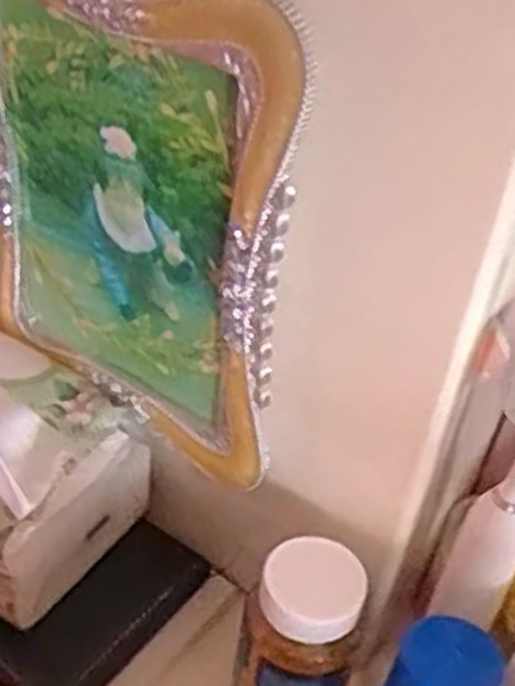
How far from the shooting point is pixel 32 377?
1.299 feet

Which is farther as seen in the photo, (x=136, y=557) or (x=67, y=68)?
(x=136, y=557)

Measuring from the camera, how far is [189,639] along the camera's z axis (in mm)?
425

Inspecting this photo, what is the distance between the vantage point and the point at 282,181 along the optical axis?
0.948ft

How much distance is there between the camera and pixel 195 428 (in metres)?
0.387

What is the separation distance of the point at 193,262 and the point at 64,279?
0.268 feet

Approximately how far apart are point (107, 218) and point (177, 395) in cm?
7.9

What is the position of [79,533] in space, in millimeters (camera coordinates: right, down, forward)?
(-75, 80, 383)

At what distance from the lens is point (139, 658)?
41.2 centimetres

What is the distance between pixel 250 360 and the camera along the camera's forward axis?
0.339 meters

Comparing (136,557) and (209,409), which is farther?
(136,557)

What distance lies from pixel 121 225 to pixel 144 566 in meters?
0.176

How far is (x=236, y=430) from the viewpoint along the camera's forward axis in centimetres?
36.8

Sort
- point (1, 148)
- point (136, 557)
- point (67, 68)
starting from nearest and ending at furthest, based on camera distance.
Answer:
point (67, 68) < point (1, 148) < point (136, 557)

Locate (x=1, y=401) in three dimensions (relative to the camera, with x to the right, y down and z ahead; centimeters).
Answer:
(-10.7, 2.5, 38.5)

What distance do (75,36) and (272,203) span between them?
8.9cm

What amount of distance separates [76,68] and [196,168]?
0.057 m

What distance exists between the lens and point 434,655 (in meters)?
0.331

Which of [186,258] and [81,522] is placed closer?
[186,258]

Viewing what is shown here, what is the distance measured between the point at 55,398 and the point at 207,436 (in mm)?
67

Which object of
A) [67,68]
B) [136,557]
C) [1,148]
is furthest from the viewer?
[136,557]

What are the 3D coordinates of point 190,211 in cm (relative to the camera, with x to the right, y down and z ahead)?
(-2.4, -4.6, 32.8)

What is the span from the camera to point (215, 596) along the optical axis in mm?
432
